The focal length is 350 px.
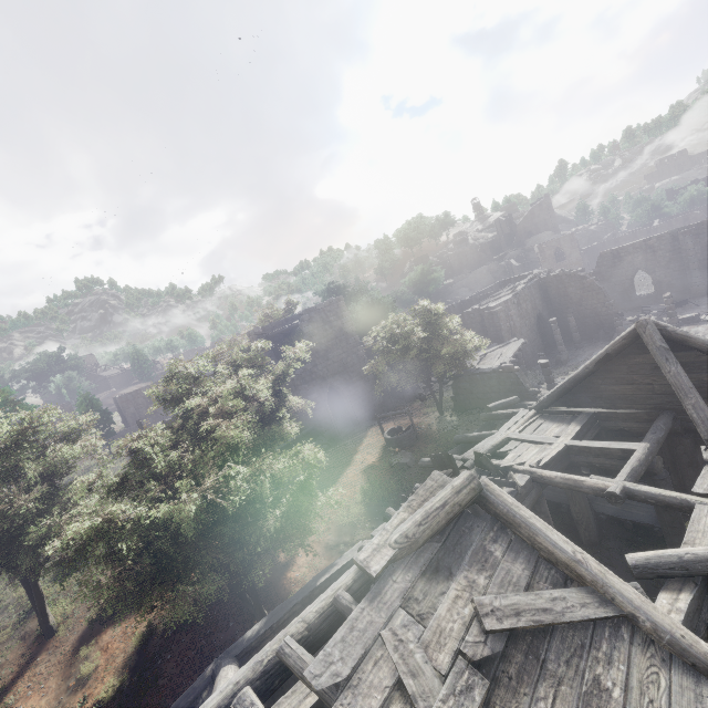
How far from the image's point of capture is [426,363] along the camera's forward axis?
21.2 meters

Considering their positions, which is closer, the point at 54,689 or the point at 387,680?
the point at 387,680

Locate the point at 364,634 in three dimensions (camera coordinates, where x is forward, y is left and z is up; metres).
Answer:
(4.21, -0.12, -3.33)

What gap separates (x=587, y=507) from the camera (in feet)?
39.7

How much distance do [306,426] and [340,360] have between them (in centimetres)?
568

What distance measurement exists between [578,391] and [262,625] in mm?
12991

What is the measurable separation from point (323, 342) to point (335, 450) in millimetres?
8013

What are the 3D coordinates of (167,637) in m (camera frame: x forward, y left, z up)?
(12.69, 6.68, -10.17)

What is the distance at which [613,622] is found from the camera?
455cm

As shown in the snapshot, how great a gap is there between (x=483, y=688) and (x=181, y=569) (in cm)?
824

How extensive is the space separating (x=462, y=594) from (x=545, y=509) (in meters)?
7.82

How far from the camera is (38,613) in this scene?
46.6ft

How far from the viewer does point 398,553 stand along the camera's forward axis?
16.7ft

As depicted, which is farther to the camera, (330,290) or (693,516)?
(330,290)

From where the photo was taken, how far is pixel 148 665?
12.1 meters

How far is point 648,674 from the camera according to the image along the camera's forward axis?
4094 mm

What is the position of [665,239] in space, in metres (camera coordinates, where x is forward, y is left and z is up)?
(35.06, -30.84, 11.34)

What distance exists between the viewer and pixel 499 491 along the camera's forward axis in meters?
5.88

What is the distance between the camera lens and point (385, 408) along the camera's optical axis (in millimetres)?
28953

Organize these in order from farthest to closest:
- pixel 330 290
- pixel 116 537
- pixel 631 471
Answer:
pixel 330 290, pixel 631 471, pixel 116 537

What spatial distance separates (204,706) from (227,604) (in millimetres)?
10831

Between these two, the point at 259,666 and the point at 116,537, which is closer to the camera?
the point at 259,666

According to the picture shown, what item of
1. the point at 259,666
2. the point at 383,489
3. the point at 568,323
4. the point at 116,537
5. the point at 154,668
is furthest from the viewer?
the point at 568,323
